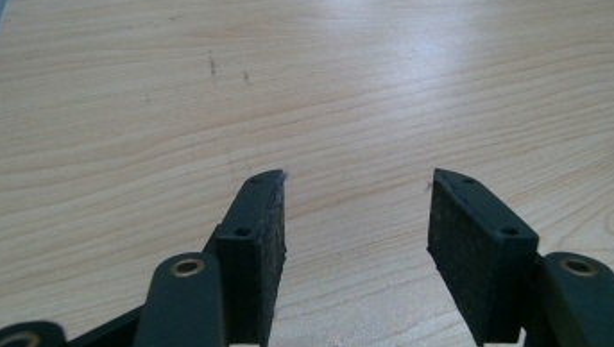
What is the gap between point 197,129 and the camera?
22.3 cm

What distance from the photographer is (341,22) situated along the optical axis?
0.297 metres

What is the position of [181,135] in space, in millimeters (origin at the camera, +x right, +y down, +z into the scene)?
(-70, -22, 221)

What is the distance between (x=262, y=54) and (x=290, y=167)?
0.105 metres

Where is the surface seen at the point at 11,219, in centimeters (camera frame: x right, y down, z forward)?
(-14.0, 2.2, 18.6)

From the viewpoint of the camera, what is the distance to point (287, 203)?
190 millimetres

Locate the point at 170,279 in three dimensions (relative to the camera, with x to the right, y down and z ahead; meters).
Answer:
(-0.023, 0.018, 0.065)

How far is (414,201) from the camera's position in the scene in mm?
190

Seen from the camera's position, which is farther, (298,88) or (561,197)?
(298,88)

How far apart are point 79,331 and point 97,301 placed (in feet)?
0.042

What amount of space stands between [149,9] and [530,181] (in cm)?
30.0

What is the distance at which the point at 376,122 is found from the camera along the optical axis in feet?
0.742

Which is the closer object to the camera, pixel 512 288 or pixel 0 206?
pixel 512 288

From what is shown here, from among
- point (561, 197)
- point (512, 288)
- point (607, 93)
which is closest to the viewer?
point (512, 288)

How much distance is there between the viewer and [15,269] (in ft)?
0.555

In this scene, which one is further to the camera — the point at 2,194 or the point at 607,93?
the point at 607,93

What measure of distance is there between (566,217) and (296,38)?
20.5cm

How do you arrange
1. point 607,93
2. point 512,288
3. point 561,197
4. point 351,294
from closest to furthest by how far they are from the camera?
point 512,288 → point 351,294 → point 561,197 → point 607,93

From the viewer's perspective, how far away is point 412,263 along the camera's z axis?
168 millimetres

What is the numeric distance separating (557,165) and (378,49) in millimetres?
138

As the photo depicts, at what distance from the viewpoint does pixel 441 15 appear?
0.998 feet

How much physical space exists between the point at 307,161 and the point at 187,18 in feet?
0.575

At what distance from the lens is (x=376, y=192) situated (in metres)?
0.194
